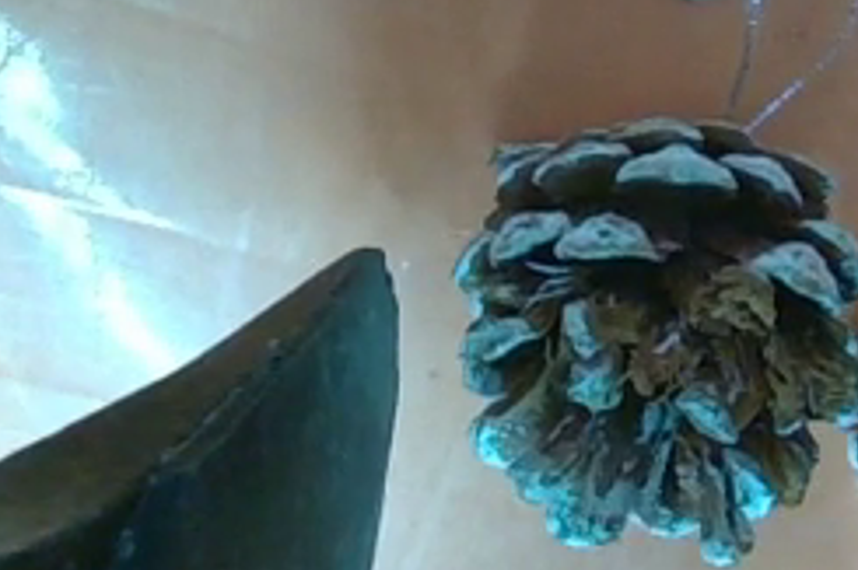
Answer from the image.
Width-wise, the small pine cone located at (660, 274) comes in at 40mm.
